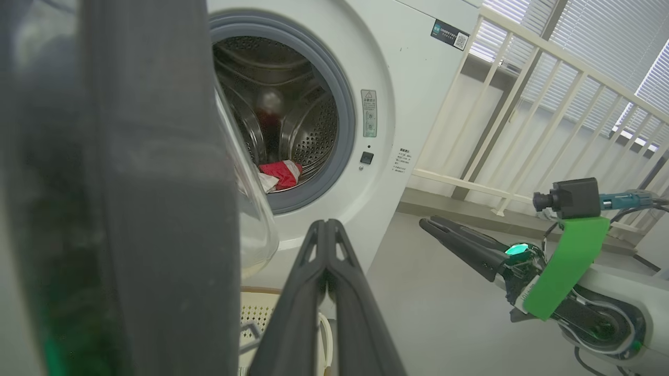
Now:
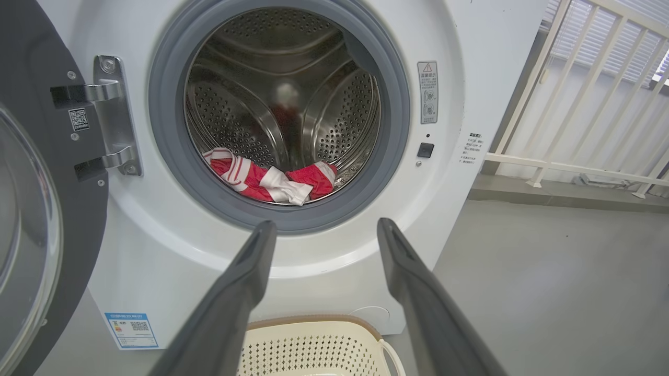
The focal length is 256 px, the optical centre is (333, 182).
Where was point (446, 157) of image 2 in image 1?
[382, 166]
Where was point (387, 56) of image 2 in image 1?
[337, 82]
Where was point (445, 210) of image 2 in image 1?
[381, 209]
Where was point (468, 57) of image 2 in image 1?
[399, 90]
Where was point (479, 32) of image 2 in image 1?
[407, 73]
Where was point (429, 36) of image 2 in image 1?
[370, 71]
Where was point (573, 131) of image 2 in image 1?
[536, 168]
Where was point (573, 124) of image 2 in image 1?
[536, 161]
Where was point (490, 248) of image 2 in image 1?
[444, 263]
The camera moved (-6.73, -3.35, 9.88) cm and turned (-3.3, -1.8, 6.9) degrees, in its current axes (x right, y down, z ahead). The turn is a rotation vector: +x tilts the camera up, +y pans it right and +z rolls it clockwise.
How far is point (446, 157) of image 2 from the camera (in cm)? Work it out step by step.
Same point in image 1: (382, 166)
Lens distortion: small
With the camera's turn undone = (382, 166) rotated by (3.3, 1.8, -6.9) degrees = (387, 145)
Disparity in x = 387 - 446 = -59 px
Pixels from centre = 387 - 333 = 54 px
Depth = (focal length * move right - pixels from centre * move ahead) / disparity = (256 * (-6.73) - 54 * 9.88) / (-59) = (-1722.88 - 533.52) / (-59) = -2256.4 / (-59) = 38.2 cm
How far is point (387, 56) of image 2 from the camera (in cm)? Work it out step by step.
Same point in image 1: (337, 82)
Lens distortion: small
With the camera's turn undone = (337, 82) rotated by (3.3, 1.8, -6.9) degrees = (332, 64)
Disparity in x = 332 - 387 = -55 px
Pixels from centre = 332 - 333 = -1 px
Depth = (focal length * move right - pixels from centre * move ahead) / disparity = (256 * (-6.73) - (-1) * 9.88) / (-55) = (-1722.88 - (-9.88)) / (-55) = -1713 / (-55) = 31.1 cm
